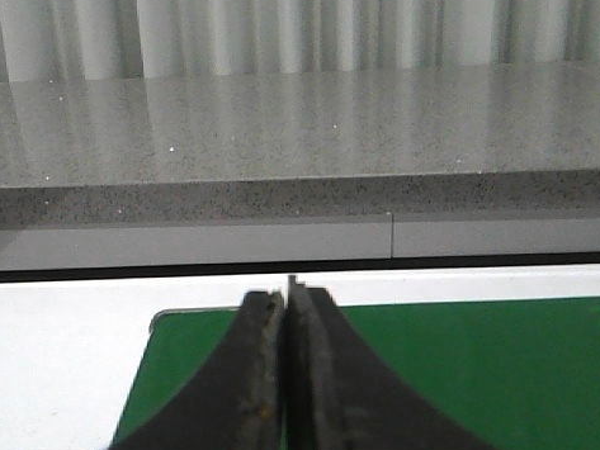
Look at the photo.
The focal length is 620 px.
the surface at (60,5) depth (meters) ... 1.108
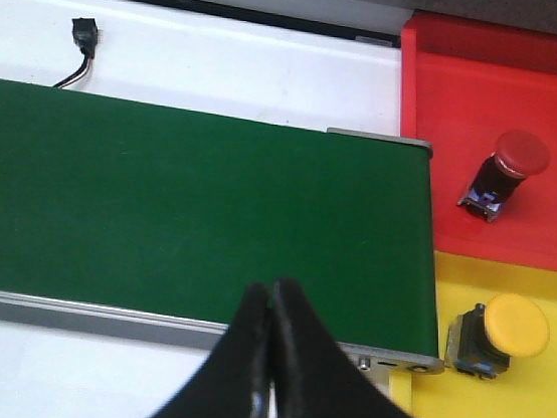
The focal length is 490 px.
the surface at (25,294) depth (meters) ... 0.282
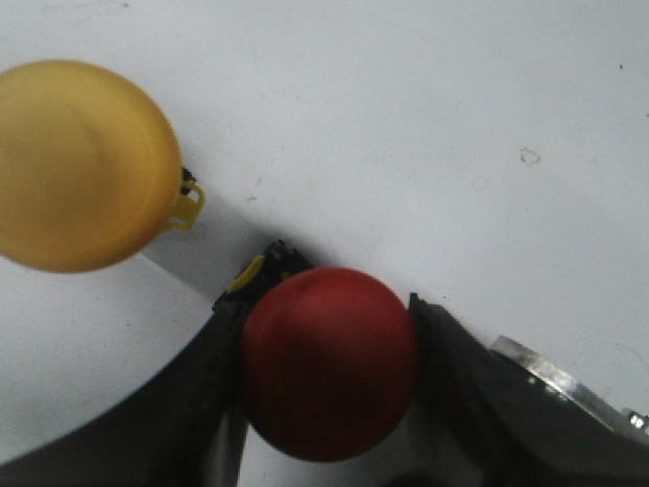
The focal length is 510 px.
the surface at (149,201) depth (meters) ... 0.095
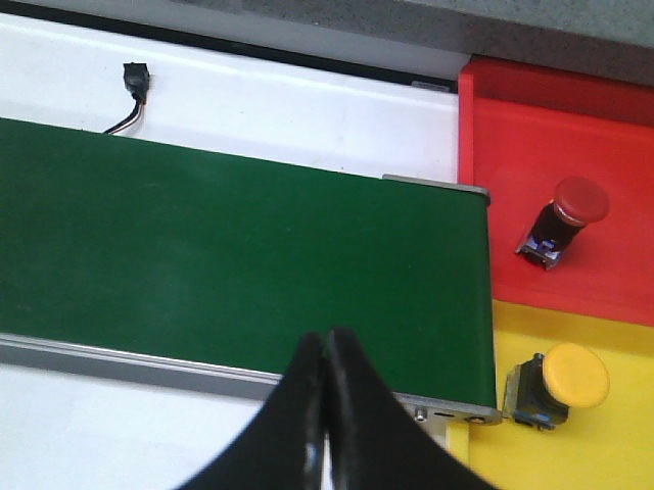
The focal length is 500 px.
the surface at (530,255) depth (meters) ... 0.410
